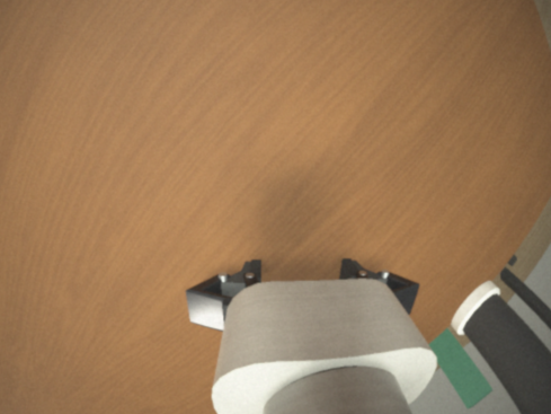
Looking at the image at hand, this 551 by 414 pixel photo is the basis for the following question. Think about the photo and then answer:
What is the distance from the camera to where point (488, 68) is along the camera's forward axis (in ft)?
0.466

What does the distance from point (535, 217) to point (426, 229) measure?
280 mm

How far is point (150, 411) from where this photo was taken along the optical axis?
0.240 meters

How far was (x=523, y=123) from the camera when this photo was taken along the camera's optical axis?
17.5cm

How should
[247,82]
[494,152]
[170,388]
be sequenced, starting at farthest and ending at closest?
1. [170,388]
2. [494,152]
3. [247,82]

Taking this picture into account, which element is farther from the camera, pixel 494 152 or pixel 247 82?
pixel 494 152

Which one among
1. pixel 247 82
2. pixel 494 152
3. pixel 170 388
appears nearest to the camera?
pixel 247 82

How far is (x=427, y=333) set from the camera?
28.5cm

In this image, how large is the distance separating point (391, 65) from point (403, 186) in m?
0.081

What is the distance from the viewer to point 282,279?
0.177 meters

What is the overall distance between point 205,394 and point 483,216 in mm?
354

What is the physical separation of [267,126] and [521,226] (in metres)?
0.371

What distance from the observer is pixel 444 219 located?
0.634 feet

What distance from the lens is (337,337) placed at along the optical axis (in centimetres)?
7.6

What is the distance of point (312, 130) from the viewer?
13.7 cm

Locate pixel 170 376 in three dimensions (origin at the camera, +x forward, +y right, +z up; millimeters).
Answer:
(206, -101, -168)

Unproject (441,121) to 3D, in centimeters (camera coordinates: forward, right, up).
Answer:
(15.2, 11.7, 6.0)

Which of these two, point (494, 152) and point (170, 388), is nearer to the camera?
point (494, 152)

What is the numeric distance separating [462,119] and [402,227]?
0.097 meters

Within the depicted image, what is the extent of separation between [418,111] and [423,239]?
107 mm

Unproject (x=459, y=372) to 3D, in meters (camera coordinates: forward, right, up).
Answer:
(1.353, 1.420, -1.217)

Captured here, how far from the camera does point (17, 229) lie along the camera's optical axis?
4.49 inches
